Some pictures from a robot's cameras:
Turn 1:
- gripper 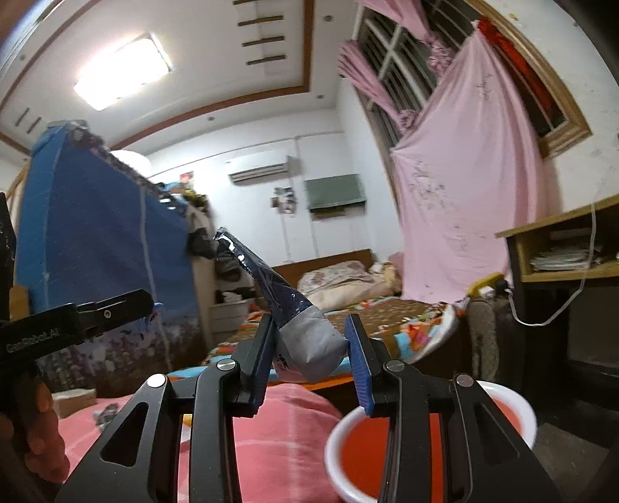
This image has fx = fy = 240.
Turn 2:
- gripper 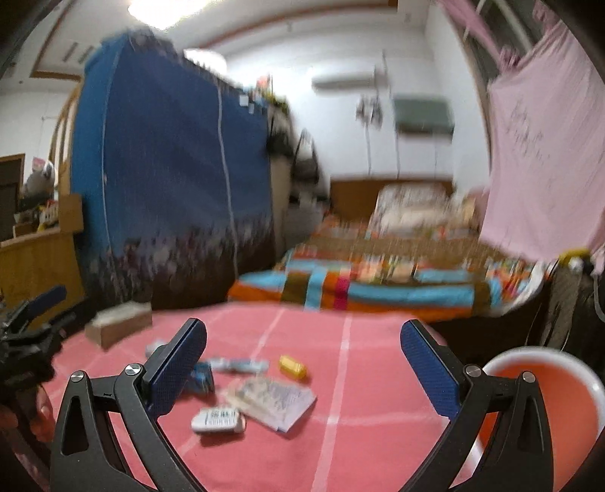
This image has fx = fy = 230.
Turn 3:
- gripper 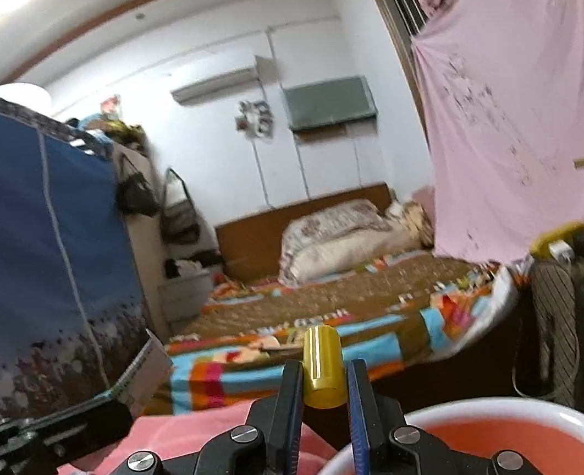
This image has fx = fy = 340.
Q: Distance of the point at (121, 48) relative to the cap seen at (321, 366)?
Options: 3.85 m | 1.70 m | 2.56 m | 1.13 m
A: 3.85 m
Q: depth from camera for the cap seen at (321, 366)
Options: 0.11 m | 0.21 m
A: 0.11 m
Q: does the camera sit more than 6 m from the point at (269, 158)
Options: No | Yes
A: No
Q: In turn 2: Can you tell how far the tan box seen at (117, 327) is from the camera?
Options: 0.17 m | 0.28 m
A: 0.28 m
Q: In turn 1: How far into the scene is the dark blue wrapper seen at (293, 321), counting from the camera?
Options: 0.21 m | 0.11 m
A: 0.11 m
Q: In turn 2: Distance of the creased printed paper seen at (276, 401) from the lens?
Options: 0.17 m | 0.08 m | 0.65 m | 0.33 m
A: 0.17 m
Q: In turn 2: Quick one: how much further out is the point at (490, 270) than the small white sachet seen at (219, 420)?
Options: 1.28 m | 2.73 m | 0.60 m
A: 0.60 m
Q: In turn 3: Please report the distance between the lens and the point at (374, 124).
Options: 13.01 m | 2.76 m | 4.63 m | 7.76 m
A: 2.76 m
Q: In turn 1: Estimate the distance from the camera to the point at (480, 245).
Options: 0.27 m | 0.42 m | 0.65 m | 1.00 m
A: 1.00 m
